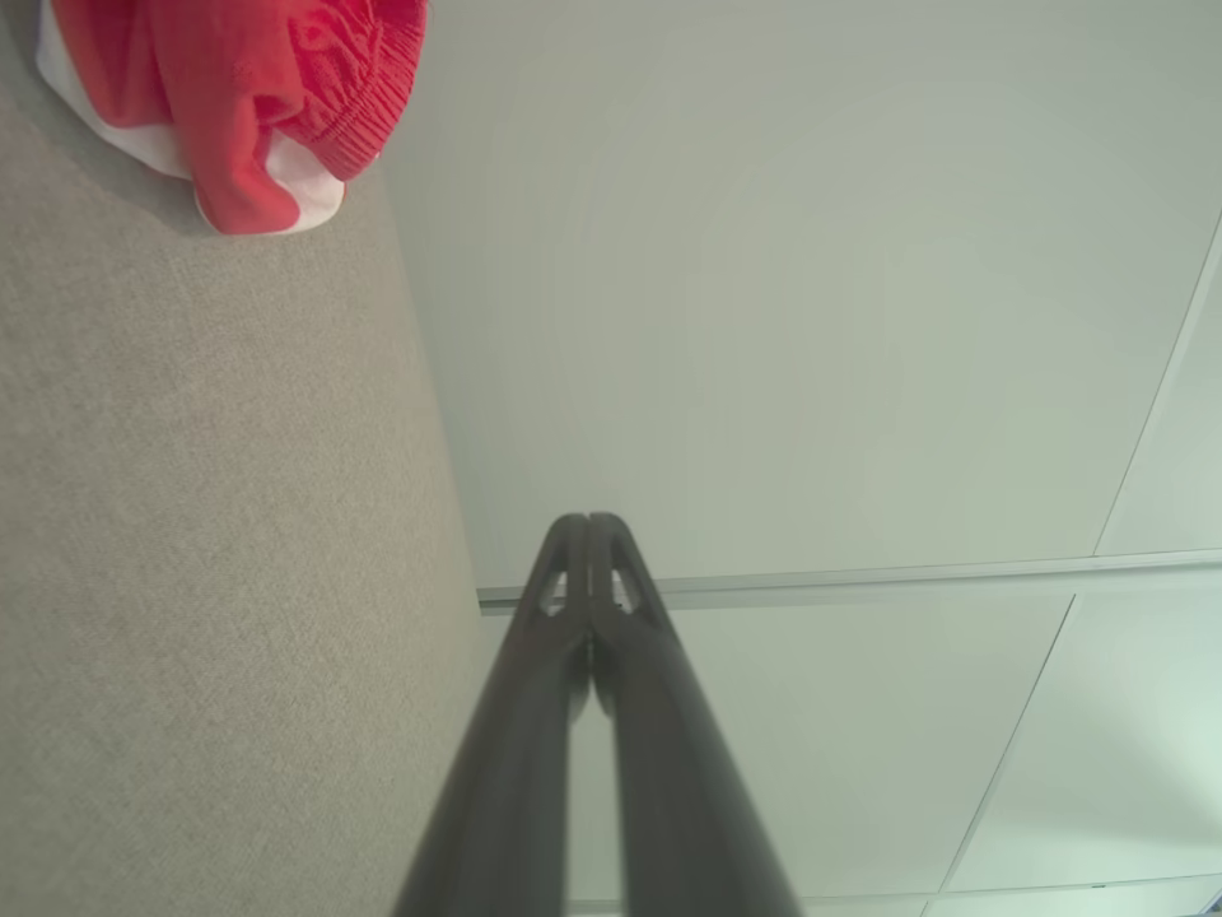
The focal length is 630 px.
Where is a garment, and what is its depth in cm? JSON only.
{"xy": [245, 91], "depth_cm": 14.3}
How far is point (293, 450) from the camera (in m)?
0.249
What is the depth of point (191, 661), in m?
0.193
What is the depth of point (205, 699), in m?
0.199
